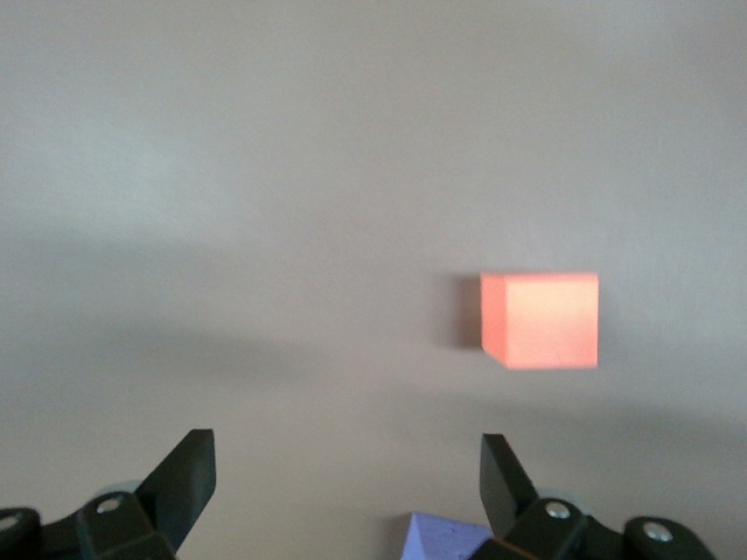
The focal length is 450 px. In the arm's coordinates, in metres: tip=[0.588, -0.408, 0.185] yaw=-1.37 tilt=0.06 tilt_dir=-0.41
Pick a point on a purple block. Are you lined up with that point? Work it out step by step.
Purple block: pixel (434, 537)
Spot straight below the gripper: (356, 355)
Gap right in the picture ~ 0.059 m
Gap up in the picture ~ -0.138 m
Picture right, in the arm's axes = (cos(yaw), sin(yaw)) = (cos(-1.37), sin(-1.37)) = (0.199, -0.980)
Picture up, in the arm's axes = (-sin(yaw), cos(yaw)) = (0.980, 0.199)
Move = gap right * picture right + gap up * picture up = 0.059 * (0.199, -0.980) + (-0.138) * (0.980, 0.199) = (-0.123, -0.085) m
Goal = tip + move = (0.588, -0.408) + (-0.123, -0.085) = (0.465, -0.493) m
Distance to move = sqrt((-0.123)**2 + (-0.085)**2) = 0.150 m
Lined up (within 0.02 m)? 0.150 >= 0.02, so no
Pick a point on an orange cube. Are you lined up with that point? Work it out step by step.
Orange cube: pixel (540, 317)
Spot straight below the gripper: (356, 355)
Gap right in the picture ~ 0.123 m
Gap up in the picture ~ 0.033 m
Picture right, in the arm's axes = (cos(yaw), sin(yaw)) = (cos(-1.37), sin(-1.37)) = (0.199, -0.980)
Picture up, in the arm's axes = (-sin(yaw), cos(yaw)) = (0.980, 0.199)
Move = gap right * picture right + gap up * picture up = 0.123 * (0.199, -0.980) + 0.033 * (0.980, 0.199) = (0.057, -0.114) m
Goal = tip + move = (0.588, -0.408) + (0.057, -0.114) = (0.645, -0.522) m
Distance to move = sqrt(0.057**2 + (-0.114)**2) = 0.127 m
Lined up (within 0.02 m)? 0.127 >= 0.02, so no
